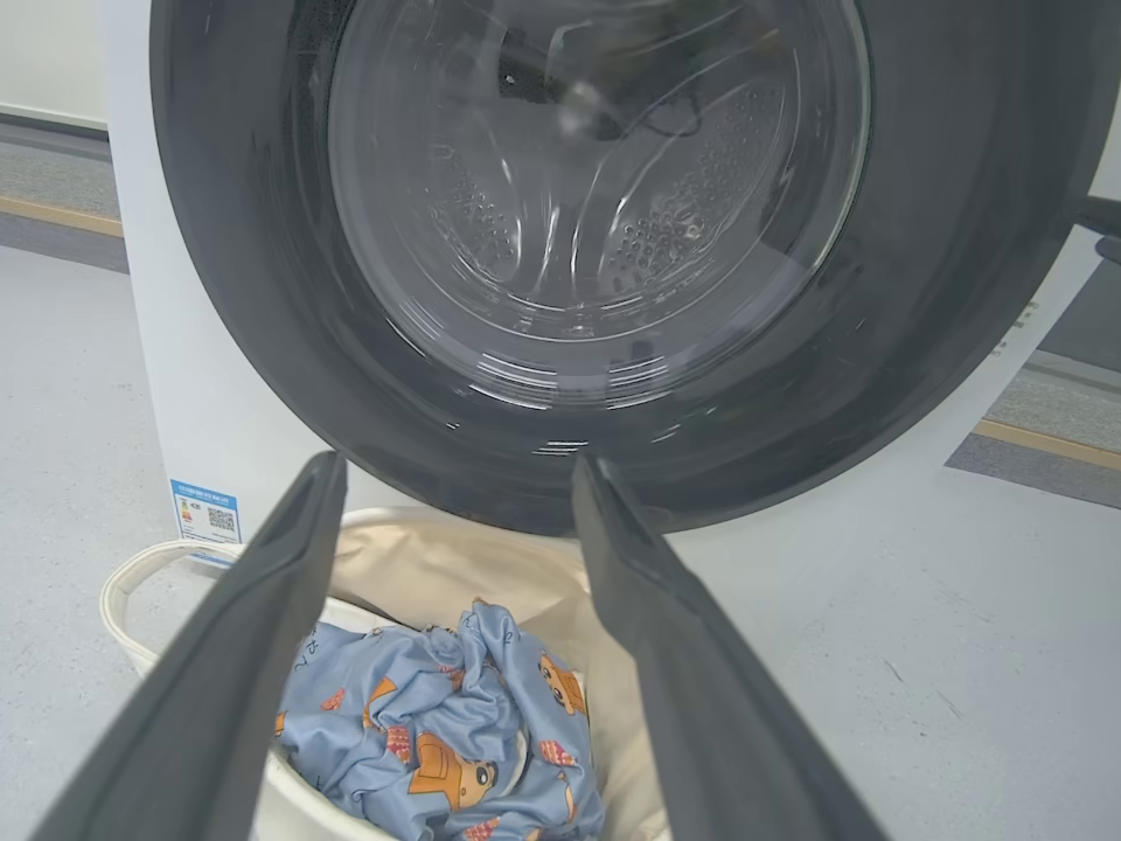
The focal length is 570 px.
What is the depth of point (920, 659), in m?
0.750
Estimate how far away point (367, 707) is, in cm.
35.1
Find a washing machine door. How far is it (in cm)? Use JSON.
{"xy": [960, 235], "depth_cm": 28.9}
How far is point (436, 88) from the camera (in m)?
0.349
